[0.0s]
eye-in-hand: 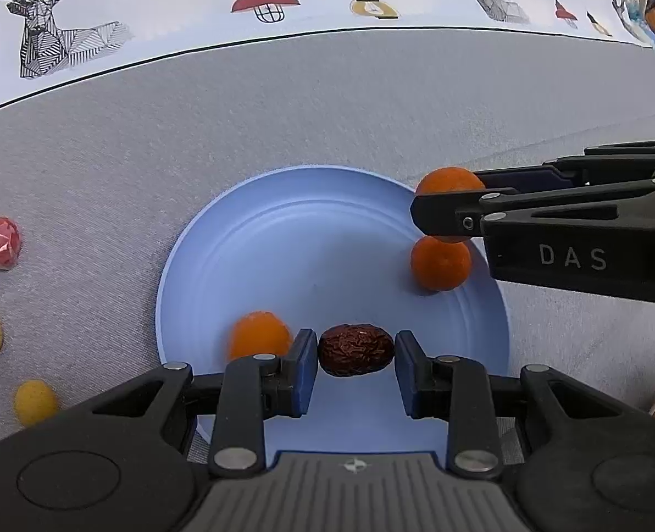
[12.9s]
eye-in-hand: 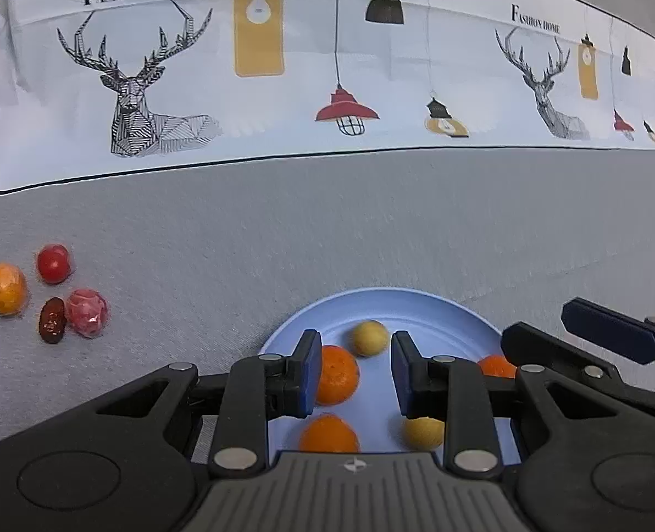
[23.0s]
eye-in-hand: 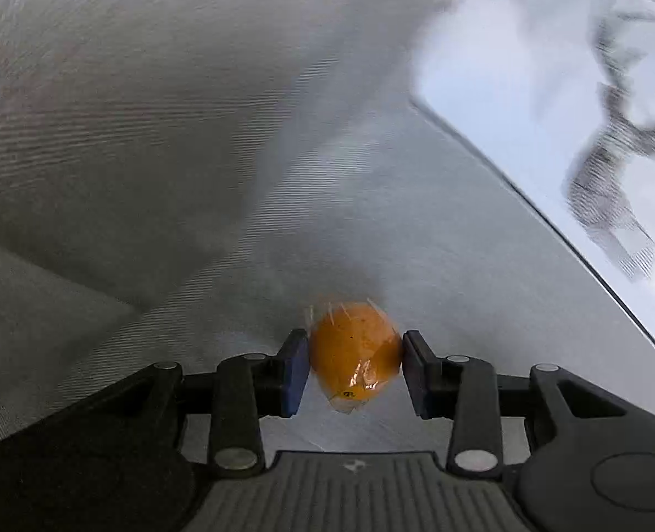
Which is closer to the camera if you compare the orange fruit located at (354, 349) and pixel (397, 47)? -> The orange fruit located at (354, 349)
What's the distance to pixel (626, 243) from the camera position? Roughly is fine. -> 28 cm
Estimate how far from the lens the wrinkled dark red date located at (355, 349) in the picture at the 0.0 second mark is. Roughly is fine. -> 14 cm
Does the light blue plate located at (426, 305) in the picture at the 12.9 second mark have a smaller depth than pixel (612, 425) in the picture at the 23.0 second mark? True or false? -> False
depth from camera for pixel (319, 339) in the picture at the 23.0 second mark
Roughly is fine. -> 15 cm
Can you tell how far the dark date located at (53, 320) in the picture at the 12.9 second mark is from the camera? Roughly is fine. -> 24 cm
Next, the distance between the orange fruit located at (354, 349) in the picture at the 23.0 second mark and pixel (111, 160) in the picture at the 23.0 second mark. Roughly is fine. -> 10 cm
